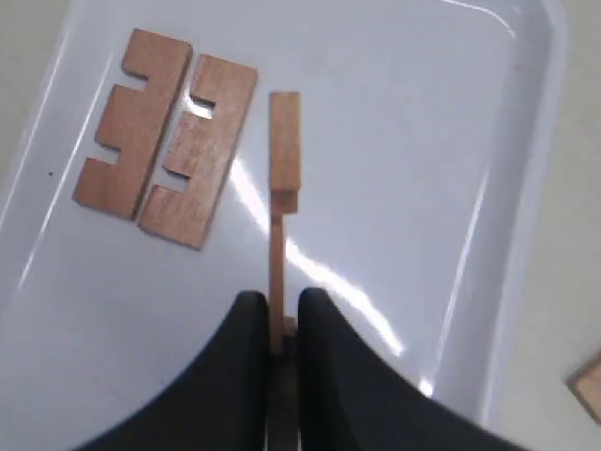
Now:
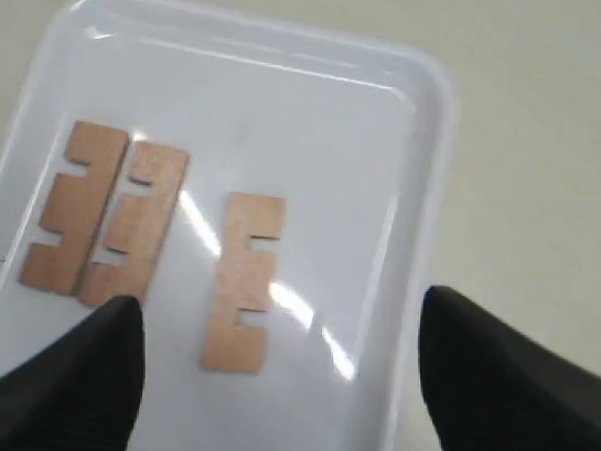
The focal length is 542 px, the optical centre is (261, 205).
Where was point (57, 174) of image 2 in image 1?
[114, 86]
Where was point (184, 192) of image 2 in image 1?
[251, 114]
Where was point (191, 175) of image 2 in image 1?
[259, 96]
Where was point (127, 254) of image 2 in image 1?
[190, 178]
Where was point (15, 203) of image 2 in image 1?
[69, 116]
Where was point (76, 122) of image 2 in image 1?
[134, 30]
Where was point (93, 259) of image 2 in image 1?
[153, 182]
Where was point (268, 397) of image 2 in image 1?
hidden
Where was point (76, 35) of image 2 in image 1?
out of view
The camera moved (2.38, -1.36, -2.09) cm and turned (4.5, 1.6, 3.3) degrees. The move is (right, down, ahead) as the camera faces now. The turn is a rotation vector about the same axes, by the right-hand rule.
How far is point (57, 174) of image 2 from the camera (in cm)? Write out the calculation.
In image 1: (114, 86)
Lens distortion: small
Corrected for the turn = (114, 86) rotated by (-4.5, -1.6, -3.3) degrees = (94, 138)
Parallax in x = 94 - 57 = 37 px
Pixels from centre = 94 - 261 = -167 px
Depth = (focal length × move right - pixels from centre × move ahead) / parallax = (542 × 2.38 - (-167) × (-2.09)) / 37 = (1289.96 - 349.03) / 37 = 940.93 / 37 = 25.4 cm
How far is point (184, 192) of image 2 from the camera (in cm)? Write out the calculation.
In image 1: (251, 114)
Lens distortion: small
Corrected for the turn = (251, 114) rotated by (-4.5, -1.6, -3.3) degrees = (232, 158)
Parallax in x = 232 - 184 = 48 px
Pixels from centre = 232 - 261 = -29 px
Depth = (focal length × move right - pixels from centre × move ahead) / parallax = (542 × 2.38 - (-29) × (-2.09)) / 48 = (1289.96 - 60.61) / 48 = 1229.35 / 48 = 25.6 cm
